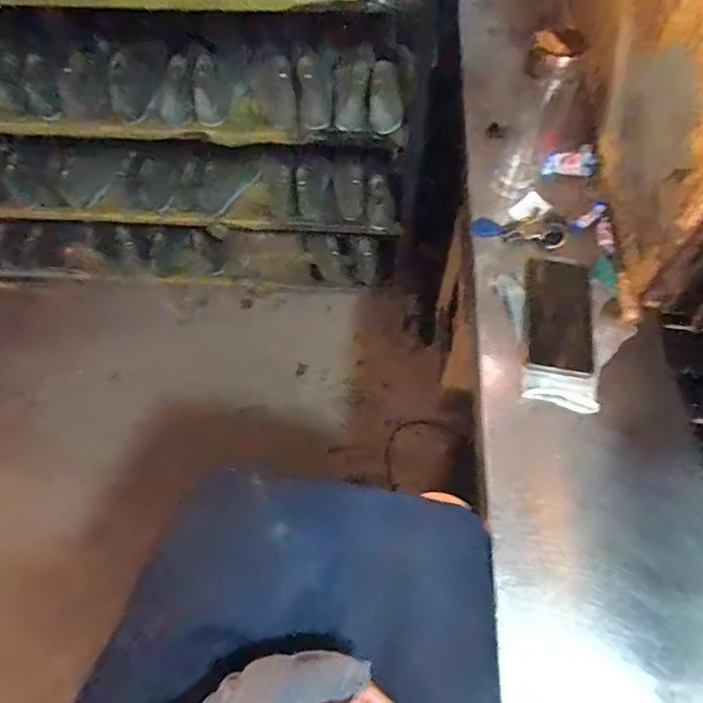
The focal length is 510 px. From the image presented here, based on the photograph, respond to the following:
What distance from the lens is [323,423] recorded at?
136.9cm

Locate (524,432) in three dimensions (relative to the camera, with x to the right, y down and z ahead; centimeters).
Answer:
(26.8, 12.6, 78.5)

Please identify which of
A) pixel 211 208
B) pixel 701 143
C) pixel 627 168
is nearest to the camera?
pixel 701 143

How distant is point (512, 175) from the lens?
28.46 inches

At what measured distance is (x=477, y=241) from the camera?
0.695m

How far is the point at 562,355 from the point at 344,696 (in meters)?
0.591

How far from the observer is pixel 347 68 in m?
0.926

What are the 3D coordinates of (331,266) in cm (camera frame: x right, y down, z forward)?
(-5.3, -22.2, 133.4)

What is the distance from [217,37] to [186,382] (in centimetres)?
90.0

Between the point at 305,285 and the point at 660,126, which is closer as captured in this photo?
the point at 660,126

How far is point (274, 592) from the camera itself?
446 millimetres

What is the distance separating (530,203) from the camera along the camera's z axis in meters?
0.705

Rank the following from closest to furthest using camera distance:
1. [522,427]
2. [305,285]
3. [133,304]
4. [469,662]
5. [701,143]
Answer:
1. [469,662]
2. [701,143]
3. [522,427]
4. [305,285]
5. [133,304]

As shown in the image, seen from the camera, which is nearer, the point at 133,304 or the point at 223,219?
the point at 223,219

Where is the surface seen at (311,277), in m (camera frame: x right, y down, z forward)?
(-0.106, -0.198, 1.355)

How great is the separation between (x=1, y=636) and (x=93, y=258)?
975 millimetres

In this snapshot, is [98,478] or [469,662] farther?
[98,478]

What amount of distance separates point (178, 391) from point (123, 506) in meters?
0.347

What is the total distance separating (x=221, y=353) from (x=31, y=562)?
707 millimetres

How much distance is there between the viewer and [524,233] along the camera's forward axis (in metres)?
0.663

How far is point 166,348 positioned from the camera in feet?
5.790

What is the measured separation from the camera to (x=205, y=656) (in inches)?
16.39

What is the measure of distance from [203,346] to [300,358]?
0.303 m
